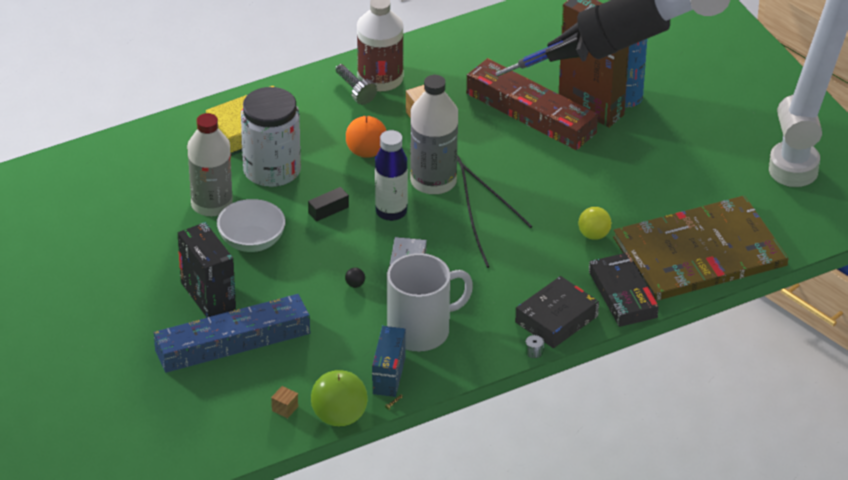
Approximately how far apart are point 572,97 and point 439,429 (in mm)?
852

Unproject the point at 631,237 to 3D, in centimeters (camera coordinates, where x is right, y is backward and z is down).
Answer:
(29.2, -407.5, -0.4)

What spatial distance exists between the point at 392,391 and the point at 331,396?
11.1 centimetres

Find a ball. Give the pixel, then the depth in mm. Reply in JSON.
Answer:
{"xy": [355, 277], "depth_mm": 3998}

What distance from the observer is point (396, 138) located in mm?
4042

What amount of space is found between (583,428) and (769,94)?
840 millimetres

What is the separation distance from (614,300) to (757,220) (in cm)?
27.3

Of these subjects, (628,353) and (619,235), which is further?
(628,353)

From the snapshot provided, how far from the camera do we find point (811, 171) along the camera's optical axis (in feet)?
13.655

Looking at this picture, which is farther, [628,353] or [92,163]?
[628,353]

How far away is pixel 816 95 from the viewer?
407.8 cm

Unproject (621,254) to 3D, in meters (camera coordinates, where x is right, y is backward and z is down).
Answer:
(0.275, -4.037, 0.020)

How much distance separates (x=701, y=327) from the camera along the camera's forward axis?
5.110 meters

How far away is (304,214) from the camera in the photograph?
4128mm

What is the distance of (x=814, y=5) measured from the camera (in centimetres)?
490.1

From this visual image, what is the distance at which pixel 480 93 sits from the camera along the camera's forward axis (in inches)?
169.46

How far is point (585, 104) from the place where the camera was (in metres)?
4.276

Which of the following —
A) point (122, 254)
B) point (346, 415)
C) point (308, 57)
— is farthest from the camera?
point (308, 57)
